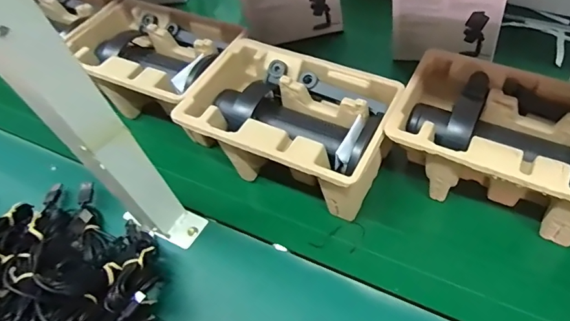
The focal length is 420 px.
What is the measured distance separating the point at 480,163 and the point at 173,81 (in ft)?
1.194

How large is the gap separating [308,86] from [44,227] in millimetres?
324

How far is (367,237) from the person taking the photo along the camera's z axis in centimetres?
47.2

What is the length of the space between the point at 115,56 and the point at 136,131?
119 millimetres

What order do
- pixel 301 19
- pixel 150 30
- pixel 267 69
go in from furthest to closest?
1. pixel 301 19
2. pixel 150 30
3. pixel 267 69

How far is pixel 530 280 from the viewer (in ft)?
1.435

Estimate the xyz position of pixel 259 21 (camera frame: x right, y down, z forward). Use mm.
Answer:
(-39, -219, 667)

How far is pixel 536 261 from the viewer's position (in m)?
0.437

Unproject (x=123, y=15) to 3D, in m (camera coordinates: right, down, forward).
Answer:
(-0.228, -0.209, 0.637)

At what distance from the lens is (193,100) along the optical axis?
490 millimetres

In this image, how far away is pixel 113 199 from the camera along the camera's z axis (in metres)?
0.553

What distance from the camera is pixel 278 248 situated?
1.614 ft

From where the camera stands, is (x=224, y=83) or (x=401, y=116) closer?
(x=401, y=116)

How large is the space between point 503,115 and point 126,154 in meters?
0.385

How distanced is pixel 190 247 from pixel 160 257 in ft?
0.106

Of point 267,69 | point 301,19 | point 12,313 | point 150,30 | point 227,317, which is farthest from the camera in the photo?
point 301,19

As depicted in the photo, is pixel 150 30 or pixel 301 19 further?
pixel 301 19

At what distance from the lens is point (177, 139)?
1.962 feet

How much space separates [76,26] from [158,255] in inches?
13.37

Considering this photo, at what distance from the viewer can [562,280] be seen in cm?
42.7

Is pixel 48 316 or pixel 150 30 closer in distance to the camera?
pixel 48 316

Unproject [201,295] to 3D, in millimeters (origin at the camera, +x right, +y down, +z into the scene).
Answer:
(-86, 143, 475)

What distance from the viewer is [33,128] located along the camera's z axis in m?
1.069
